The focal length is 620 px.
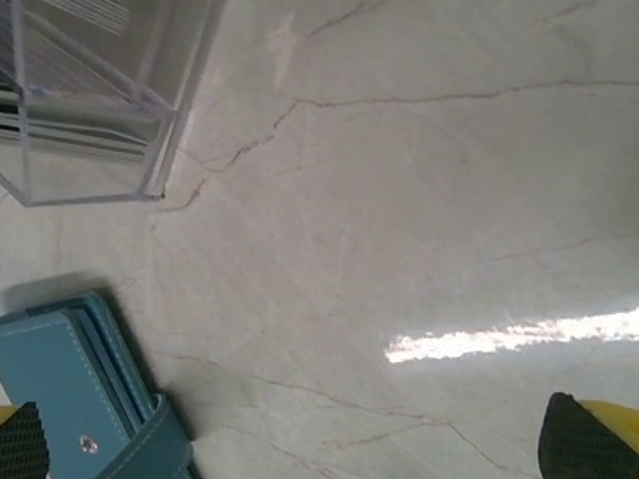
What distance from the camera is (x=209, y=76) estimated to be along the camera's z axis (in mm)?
154

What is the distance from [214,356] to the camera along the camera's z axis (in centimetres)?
19.5

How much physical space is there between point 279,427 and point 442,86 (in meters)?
0.12

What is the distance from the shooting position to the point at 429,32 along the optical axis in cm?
12.2

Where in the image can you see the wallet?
(103,454)

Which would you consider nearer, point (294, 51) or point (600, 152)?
point (600, 152)

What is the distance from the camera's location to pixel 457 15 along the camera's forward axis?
0.12m

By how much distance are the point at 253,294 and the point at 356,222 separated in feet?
0.14

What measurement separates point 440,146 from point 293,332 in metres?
0.07

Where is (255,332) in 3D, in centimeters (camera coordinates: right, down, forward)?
(-1.9, 2.7, 18.1)

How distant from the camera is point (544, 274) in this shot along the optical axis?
0.13 metres

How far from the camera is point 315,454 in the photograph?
0.19 metres

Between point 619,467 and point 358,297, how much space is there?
3.36 inches

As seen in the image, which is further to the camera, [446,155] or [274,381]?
[274,381]

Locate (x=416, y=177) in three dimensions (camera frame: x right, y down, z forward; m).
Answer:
(0.021, -0.014, 0.136)

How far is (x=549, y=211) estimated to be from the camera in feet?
0.41

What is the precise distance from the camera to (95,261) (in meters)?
0.21
